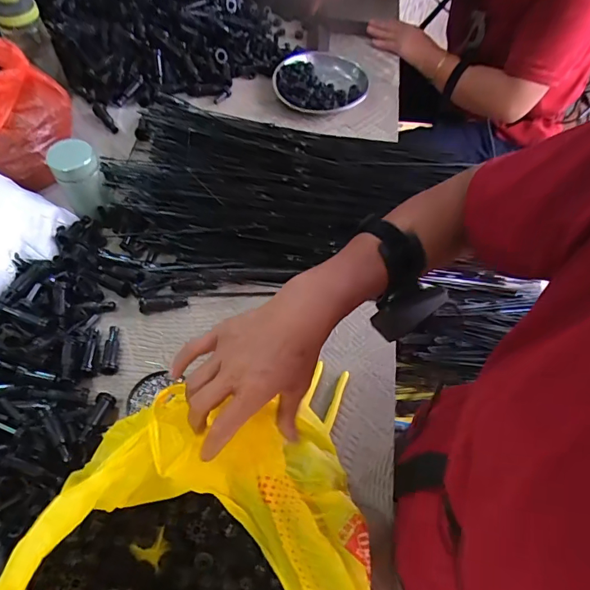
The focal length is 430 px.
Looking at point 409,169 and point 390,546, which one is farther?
point 409,169

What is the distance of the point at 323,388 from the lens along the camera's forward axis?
1.841 ft

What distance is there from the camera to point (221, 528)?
1.353ft

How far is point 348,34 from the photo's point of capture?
1105 mm

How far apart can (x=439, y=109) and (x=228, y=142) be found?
0.662 meters

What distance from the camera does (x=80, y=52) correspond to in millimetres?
822

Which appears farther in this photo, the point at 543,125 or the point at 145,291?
the point at 543,125

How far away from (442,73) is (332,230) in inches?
24.24

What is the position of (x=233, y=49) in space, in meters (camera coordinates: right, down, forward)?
(-0.128, -0.506, 0.900)

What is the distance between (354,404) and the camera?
0.549 m

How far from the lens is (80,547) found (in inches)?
15.59

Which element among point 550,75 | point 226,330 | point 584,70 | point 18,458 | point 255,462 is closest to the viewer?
point 226,330

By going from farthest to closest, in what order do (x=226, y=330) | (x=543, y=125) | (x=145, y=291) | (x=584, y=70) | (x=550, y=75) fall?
(x=543, y=125) → (x=584, y=70) → (x=550, y=75) → (x=145, y=291) → (x=226, y=330)

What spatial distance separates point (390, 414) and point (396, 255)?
0.259 meters

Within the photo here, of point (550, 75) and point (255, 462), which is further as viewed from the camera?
point (550, 75)

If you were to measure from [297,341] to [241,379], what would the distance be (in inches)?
2.07

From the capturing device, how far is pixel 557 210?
273mm

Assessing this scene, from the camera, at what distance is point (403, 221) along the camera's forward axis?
382 mm

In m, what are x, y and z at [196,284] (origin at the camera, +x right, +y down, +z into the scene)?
(-0.145, -0.015, 0.622)

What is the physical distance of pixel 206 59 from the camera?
86.9 cm

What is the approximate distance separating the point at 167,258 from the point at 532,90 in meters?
0.805

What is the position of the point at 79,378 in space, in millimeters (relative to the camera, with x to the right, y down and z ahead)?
(-287, 111, 556)

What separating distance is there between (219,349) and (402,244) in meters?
0.177
